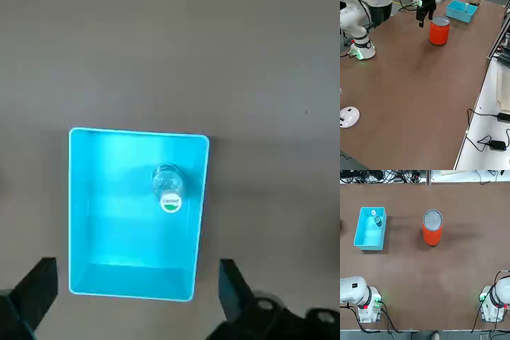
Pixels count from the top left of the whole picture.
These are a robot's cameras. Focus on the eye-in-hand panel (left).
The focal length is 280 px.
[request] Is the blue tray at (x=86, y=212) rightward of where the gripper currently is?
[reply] No.
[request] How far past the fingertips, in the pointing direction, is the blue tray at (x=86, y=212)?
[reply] Approx. 41.7 cm.
